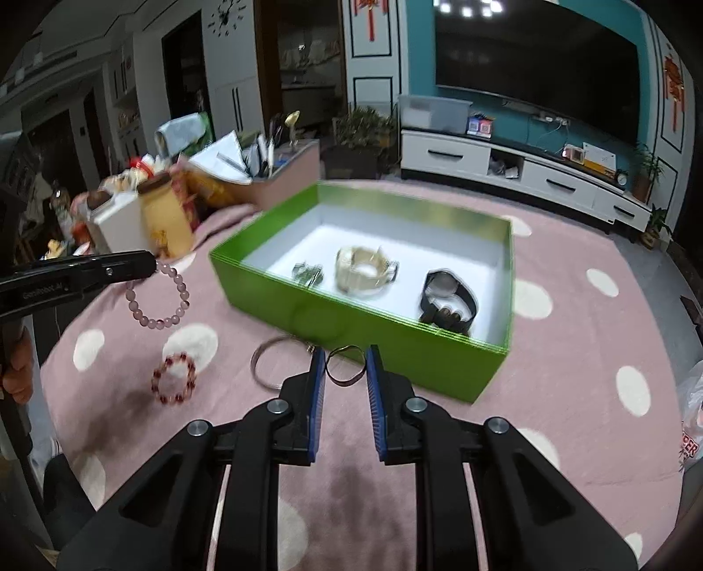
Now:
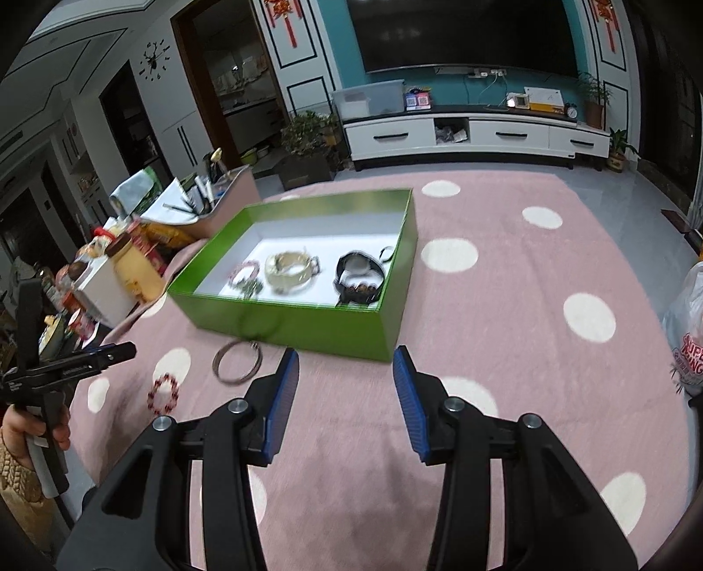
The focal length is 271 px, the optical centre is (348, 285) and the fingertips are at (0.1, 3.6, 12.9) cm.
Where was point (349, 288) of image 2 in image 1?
[441, 311]
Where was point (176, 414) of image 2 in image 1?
[193, 409]
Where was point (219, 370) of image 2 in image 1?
[258, 368]
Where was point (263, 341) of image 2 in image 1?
[321, 345]
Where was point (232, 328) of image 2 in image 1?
[281, 319]
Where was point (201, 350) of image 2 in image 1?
[233, 335]
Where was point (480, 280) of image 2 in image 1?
[554, 332]
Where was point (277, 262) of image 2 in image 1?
[353, 257]
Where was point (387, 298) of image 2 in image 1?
[494, 336]
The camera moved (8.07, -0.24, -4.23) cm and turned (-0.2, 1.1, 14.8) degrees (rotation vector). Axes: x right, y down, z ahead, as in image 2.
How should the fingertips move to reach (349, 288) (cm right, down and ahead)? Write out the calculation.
Same point in image 1: (441, 311)
Lens distortion: small
Without the rotation = (441, 311) rotated by (0.2, -1.1, -14.8) degrees = (439, 286)
Disparity in x = 439 - 349 = 90 px
Pixels from centre = 439 - 348 = 91 px
Depth = (focal length * move right - pixels from centre * move ahead) / disparity = (271 * 8.07 - 91 * (-4.23)) / 90 = (2186.97 - (-384.93)) / 90 = 2571.9 / 90 = 28.6 cm
Right of the camera = (x - centre x) * depth / focal length = (349 - 348) * 28.6 / 271 = 0.1 cm
Down from the camera = (y - centre y) * depth / focal length = (288 - 285) * 28.6 / 271 = 0.3 cm
Offset = (right, down, depth) - fingertips = (0.1, 0.3, 28.6) - (0.1, 3.6, 12.9) = (0.0, -3.3, 15.7) cm
Between the fingers? no
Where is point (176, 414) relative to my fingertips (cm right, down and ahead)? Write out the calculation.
Same point in image 1: (193, 409)
Lens distortion: too large to triangulate
Depth by eye ~ 23.3 cm
Right of the camera ~ -19.3 cm
Down from the camera ~ 14.5 cm
Offset = (right, down, depth) - fingertips = (-19.3, 14.5, 23.3) - (0.1, 3.6, 12.9) = (-19.4, 10.9, 10.4) cm
Between the fingers? no
